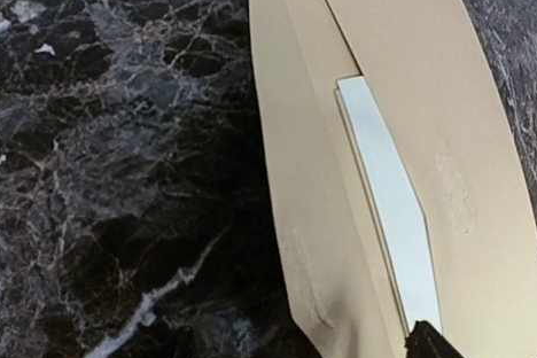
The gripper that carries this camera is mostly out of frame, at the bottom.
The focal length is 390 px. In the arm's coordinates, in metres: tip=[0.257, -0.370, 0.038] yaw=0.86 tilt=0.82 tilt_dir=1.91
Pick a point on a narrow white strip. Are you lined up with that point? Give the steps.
Narrow white strip: pixel (395, 200)
Where the gripper would land if lowered straight down: (268, 327)
Gap right in the image ≈ 0.051 m
Gap up in the image ≈ 0.042 m
Image right, in the arm's axes = (cos(yaw), sin(yaw)) = (cos(0.86), sin(0.86)) = (0.652, 0.758)
Image up, in the arm's axes = (-sin(yaw), cos(yaw)) = (-0.758, 0.652)
Move = gap right × image right + gap up × image up = 0.051 × (0.652, 0.758) + 0.042 × (-0.758, 0.652) = (0.001, 0.066) m
Target = tip + move = (0.257, -0.370) + (0.001, 0.066) = (0.258, -0.304) m
Distance to move = √(0.001² + 0.066²) = 0.066 m
Lined up (within 0.02 m)? 0.066 ≥ 0.02, so no
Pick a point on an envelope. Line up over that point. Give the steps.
Envelope: pixel (378, 91)
Where the gripper would land if lowered straight down: (268, 327)
Gap right in the image ≈ 0.046 m
Gap up in the image ≈ 0.084 m
Image right, in the arm's axes = (cos(yaw), sin(yaw)) = (cos(0.86), sin(0.86)) = (0.652, 0.758)
Image up, in the arm's axes = (-sin(yaw), cos(yaw)) = (-0.758, 0.652)
Move = gap right × image right + gap up × image up = 0.046 × (0.652, 0.758) + 0.084 × (-0.758, 0.652) = (-0.034, 0.090) m
Target = tip + move = (0.257, -0.370) + (-0.034, 0.090) = (0.223, -0.280) m
Distance to move = √((-0.034)² + 0.090²) = 0.096 m
Lined up before the move (within 0.02 m)? 0.096 ≥ 0.02, so no
